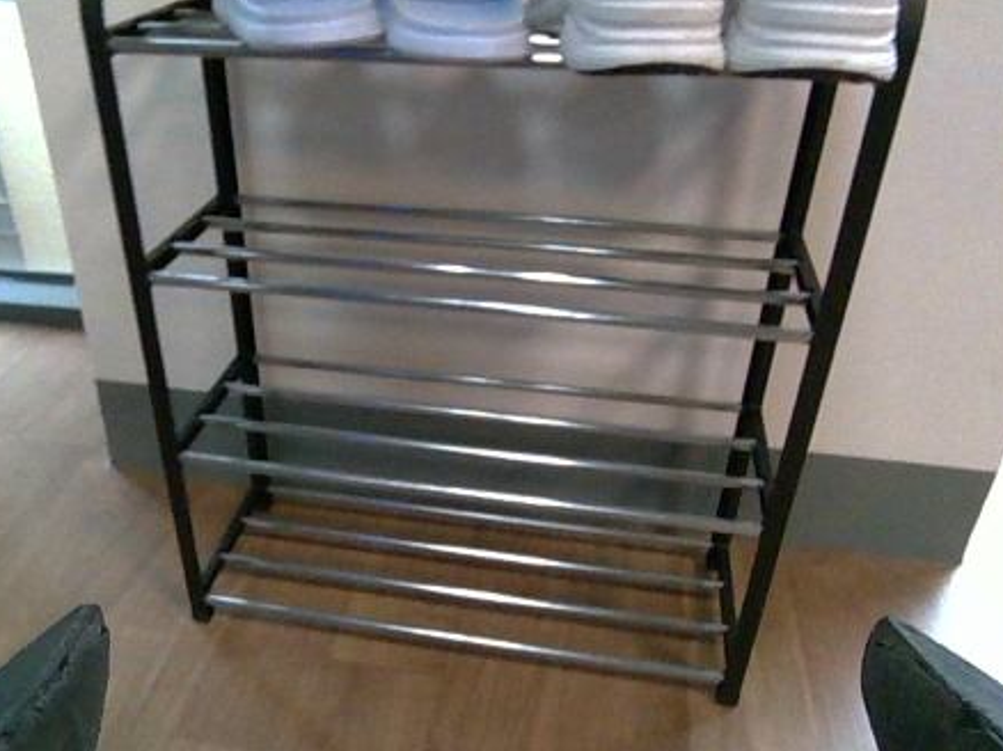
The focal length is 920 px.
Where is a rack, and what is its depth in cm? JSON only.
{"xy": [628, 594], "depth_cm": 85.4}
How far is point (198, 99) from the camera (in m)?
0.822
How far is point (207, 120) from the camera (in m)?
0.832
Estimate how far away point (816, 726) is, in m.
0.717
